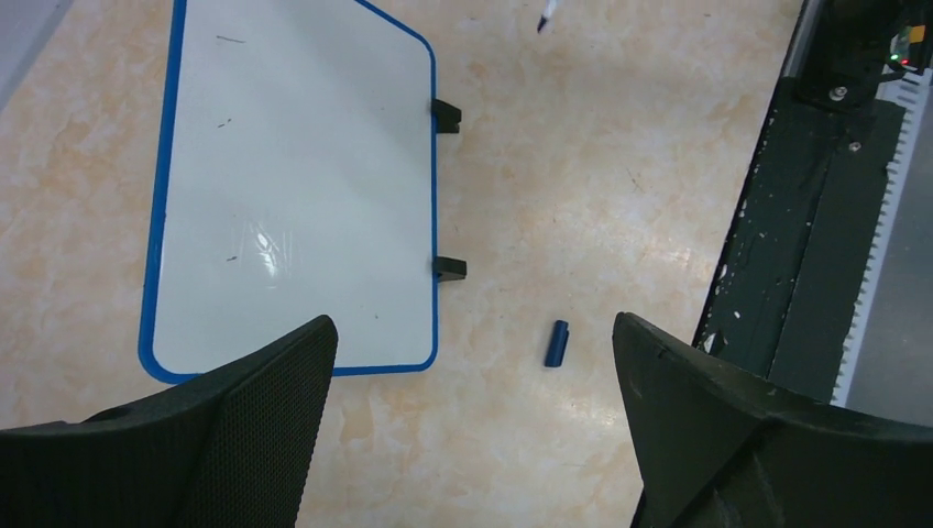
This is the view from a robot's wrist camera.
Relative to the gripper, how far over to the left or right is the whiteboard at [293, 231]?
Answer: Left 119 millimetres.
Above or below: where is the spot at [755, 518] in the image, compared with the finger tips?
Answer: Below.
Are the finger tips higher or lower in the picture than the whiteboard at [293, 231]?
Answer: Lower.
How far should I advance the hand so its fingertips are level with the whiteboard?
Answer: 136 millimetres.
